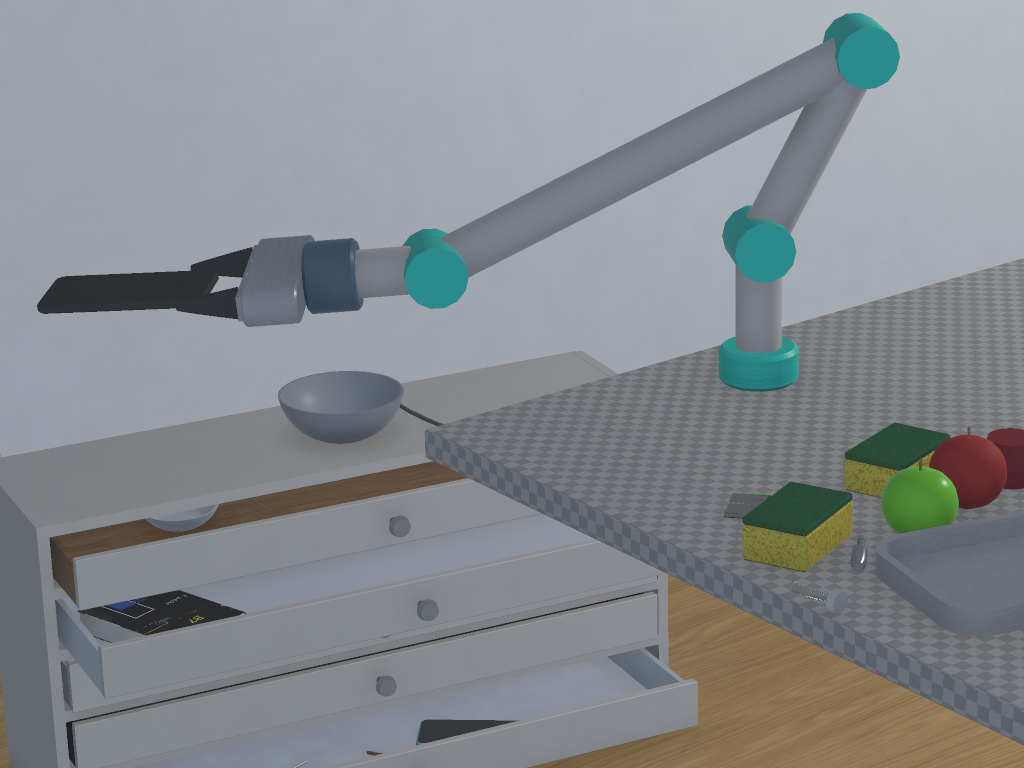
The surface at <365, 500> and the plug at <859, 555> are 4.3 feet apart.
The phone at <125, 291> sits 8.7 feet from the camera.
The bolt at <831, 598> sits 7.3 feet from the camera.
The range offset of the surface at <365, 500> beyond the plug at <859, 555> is 4.0 feet.
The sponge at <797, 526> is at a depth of 7.6 feet.
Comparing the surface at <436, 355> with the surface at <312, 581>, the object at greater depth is the surface at <436, 355>.
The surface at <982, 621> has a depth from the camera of 7.2 feet.
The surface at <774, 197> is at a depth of 8.8 feet.
